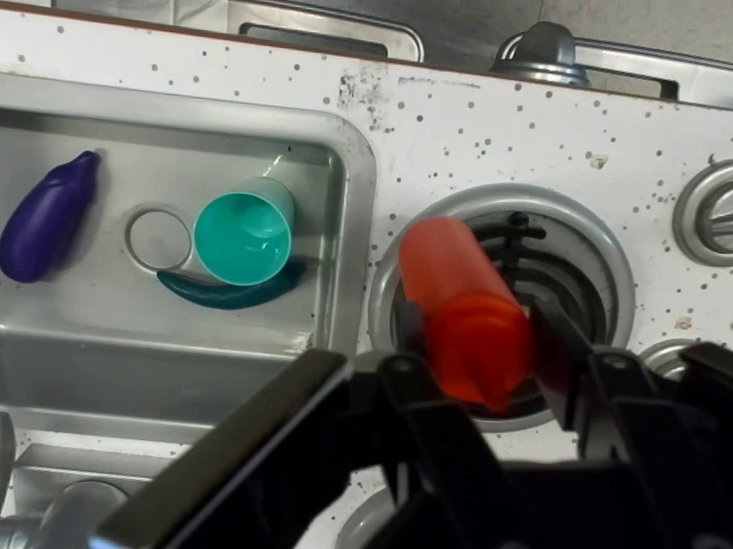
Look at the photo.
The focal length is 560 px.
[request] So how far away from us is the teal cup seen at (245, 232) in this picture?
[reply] 11.6 inches.
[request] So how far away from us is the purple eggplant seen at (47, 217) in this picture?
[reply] 13.1 inches.
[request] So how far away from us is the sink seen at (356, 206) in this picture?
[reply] 10.6 inches.
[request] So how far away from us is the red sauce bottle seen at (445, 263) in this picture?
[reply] 7.1 inches.
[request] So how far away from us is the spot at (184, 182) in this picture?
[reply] 13.6 inches.
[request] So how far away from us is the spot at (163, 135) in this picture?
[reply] 13.3 inches.
